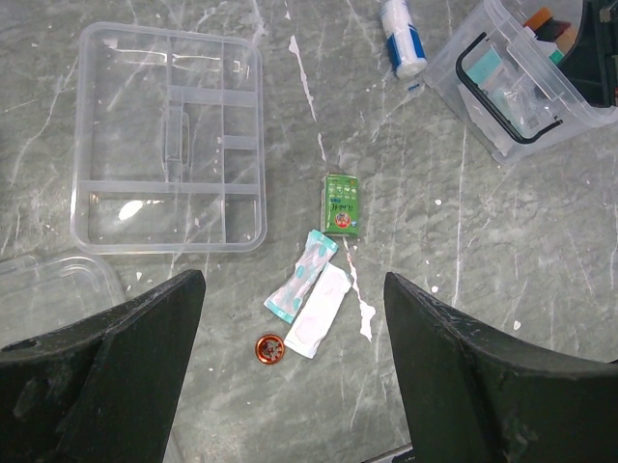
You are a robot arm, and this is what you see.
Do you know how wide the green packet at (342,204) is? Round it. 4 centimetres
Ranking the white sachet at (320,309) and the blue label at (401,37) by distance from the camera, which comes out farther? the blue label
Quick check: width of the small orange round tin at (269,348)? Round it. 3 centimetres
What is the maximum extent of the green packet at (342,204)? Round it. 6 centimetres
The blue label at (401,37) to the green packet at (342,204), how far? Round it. 20 centimetres
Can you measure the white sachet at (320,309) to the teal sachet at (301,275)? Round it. 4 centimetres
